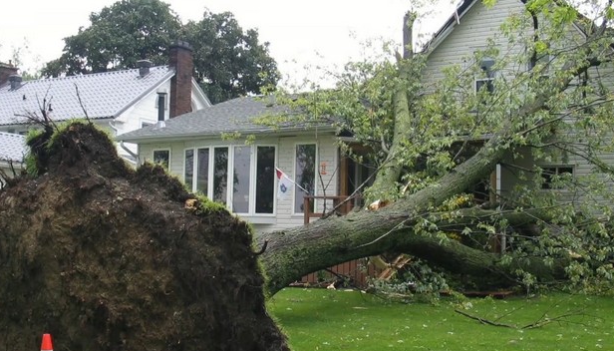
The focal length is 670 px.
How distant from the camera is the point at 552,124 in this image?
11.0 meters

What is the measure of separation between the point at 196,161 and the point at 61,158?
12.4 m

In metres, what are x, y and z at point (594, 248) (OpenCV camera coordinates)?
(4.31, 1.10, 10.07)

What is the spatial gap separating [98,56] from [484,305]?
39.2m

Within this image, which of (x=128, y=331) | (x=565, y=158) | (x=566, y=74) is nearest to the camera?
(x=128, y=331)

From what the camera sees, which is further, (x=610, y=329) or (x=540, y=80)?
(x=540, y=80)

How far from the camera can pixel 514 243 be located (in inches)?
498

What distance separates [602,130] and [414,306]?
430 centimetres

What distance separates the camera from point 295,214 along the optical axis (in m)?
16.8

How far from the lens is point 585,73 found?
1196 cm

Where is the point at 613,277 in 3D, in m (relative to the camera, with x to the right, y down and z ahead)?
(4.45, 1.48, 9.75)

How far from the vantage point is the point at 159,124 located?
19814 mm

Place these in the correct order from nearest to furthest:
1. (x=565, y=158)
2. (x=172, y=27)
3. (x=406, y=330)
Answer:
(x=406, y=330) < (x=565, y=158) < (x=172, y=27)

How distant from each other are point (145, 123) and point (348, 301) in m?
18.2

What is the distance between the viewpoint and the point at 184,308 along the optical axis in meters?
5.33

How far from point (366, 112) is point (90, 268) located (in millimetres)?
8385

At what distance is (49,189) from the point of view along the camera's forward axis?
19.0 ft

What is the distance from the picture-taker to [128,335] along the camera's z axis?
5163mm

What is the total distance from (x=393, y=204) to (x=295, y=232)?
84.2 inches

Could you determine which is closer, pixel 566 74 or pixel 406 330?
pixel 406 330

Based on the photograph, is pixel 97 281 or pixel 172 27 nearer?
pixel 97 281

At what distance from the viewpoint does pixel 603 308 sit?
10.8m

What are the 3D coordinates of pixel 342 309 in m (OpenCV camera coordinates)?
(0.57, 2.14, 10.73)
